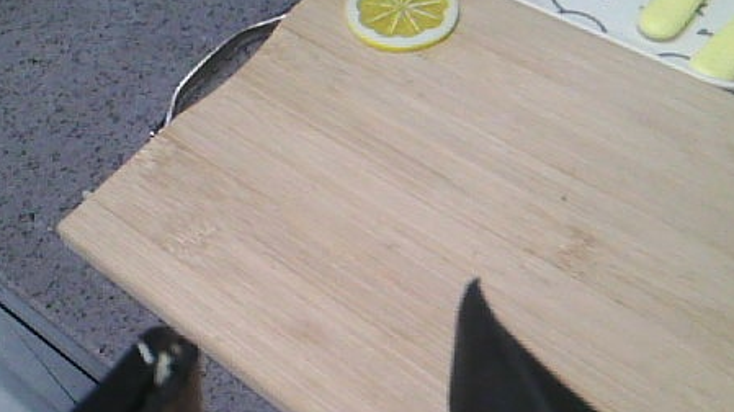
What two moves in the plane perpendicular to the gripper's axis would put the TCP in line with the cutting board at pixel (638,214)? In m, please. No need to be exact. 0.14 m right; 0.07 m down.
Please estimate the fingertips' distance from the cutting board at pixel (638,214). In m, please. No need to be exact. 0.26 m.
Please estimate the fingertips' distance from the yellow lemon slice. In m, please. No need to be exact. 0.32 m.
